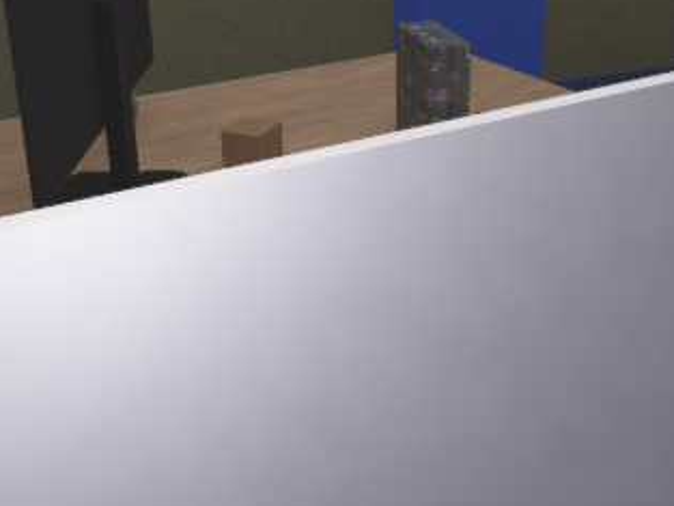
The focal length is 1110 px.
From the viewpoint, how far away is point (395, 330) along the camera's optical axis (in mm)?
844

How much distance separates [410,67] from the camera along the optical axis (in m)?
1.595

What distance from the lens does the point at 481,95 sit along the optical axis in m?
1.934

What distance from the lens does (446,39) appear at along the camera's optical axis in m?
1.535

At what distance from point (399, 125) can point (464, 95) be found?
6.56 inches

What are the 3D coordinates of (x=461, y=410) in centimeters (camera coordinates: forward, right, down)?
(91.5, 10.4, 13.0)

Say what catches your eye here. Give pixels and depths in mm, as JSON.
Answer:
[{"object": "box", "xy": [431, 74], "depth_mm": 1514}]

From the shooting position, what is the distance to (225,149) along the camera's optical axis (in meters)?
1.580

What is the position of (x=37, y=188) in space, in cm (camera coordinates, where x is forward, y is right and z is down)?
(116.7, -31.1, -6.8)

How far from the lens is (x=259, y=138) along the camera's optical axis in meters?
1.550

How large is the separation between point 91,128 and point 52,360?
2.348ft

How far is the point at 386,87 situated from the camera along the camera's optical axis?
199.3 cm

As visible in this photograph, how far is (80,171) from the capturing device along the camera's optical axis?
1.633 m
